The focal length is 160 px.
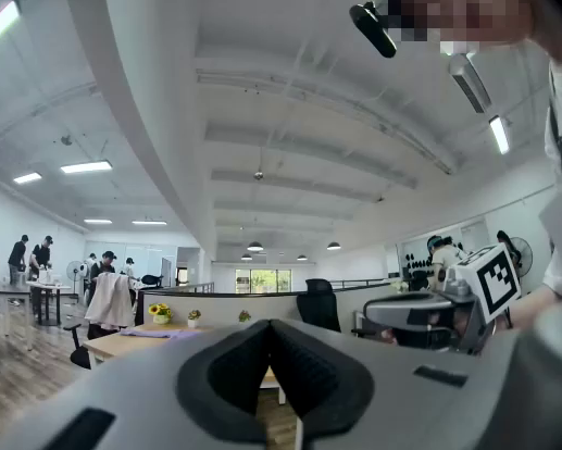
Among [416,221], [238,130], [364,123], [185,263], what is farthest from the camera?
[185,263]

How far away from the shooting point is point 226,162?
3.62 meters

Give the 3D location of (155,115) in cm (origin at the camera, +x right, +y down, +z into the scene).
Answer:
(-98.0, -91.7, 98.9)

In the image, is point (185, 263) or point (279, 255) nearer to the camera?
point (185, 263)

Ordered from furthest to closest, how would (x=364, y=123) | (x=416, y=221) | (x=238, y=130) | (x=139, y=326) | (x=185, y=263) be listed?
1. (x=185, y=263)
2. (x=416, y=221)
3. (x=238, y=130)
4. (x=364, y=123)
5. (x=139, y=326)

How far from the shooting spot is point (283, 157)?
3.56 meters

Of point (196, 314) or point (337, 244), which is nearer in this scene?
point (196, 314)

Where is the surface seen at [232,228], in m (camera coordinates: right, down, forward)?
(-1.844, 0.129, 6.003)

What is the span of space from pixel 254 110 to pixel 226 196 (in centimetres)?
296.1

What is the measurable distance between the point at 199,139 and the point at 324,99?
6.710ft

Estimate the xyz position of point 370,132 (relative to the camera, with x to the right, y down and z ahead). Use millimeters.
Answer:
(1711, -1793, 2774)

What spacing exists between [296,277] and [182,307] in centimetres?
487.6

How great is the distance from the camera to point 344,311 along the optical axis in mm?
1725

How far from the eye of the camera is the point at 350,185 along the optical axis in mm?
4756

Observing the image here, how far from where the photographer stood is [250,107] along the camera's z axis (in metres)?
2.30

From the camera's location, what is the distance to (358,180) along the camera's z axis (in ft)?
14.84

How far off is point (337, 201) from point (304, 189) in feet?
5.05

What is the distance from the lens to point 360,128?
8.943 feet

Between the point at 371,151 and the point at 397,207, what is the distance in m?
2.63

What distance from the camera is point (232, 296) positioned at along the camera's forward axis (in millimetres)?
1436

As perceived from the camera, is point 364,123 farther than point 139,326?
Yes

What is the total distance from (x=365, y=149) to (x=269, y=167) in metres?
2.26

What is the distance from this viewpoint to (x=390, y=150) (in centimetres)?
321.3
